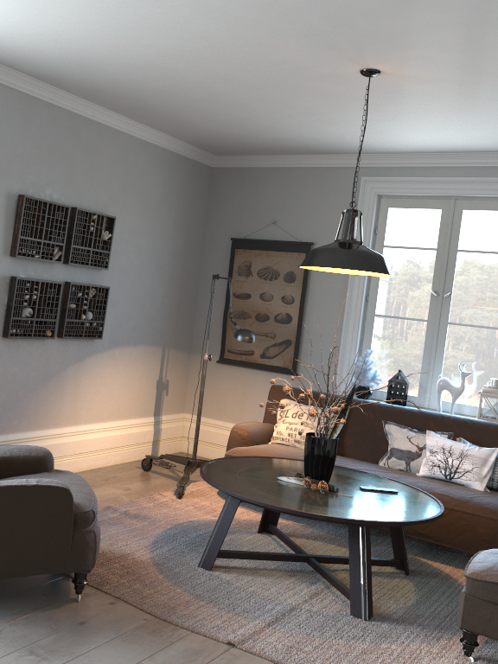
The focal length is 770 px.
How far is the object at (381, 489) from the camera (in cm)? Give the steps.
Edge pixels: (359, 488), (398, 492)
Physical size ≈ 21.5 cm
Apparent size = √((398 - 359)² + (492 - 488)²) = 39 px
Distance = focal length × physical size / apparent size = 770 × 21.5 / 39 = 424.5 cm
